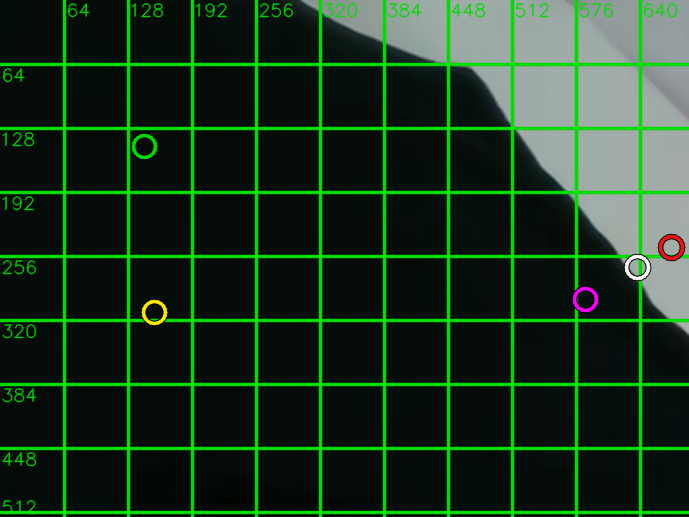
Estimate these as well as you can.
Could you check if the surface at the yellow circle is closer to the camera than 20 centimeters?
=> no
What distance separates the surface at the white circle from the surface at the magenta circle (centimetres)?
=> 13.0 centimeters
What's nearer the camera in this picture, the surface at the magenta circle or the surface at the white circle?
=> the surface at the magenta circle
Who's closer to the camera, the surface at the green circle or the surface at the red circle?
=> the surface at the green circle
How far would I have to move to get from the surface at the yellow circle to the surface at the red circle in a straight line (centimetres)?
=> 49.8 centimeters
